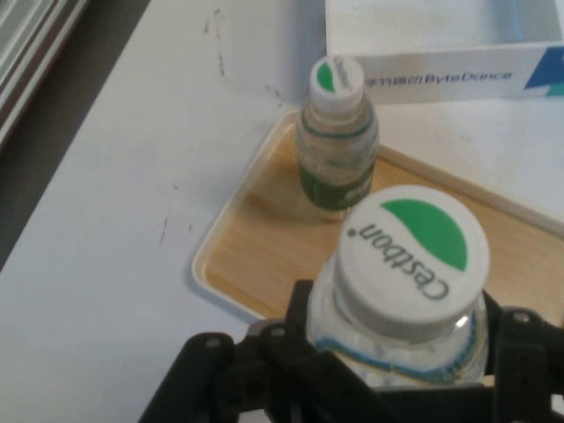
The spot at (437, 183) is 0.0 cm above the tabletop.
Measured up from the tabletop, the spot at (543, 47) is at 7.7 cm.
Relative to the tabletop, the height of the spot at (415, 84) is 3.1 cm.
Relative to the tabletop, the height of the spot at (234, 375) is 32.6 cm.
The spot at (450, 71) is 4.8 cm above the tabletop.
